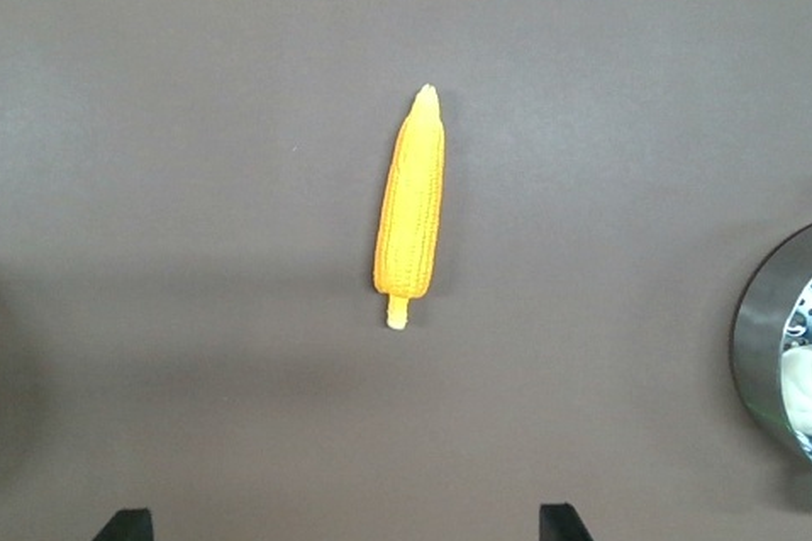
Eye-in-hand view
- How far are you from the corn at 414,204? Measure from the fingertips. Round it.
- 40 cm away.
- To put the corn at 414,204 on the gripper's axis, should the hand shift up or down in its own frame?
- Shift up.
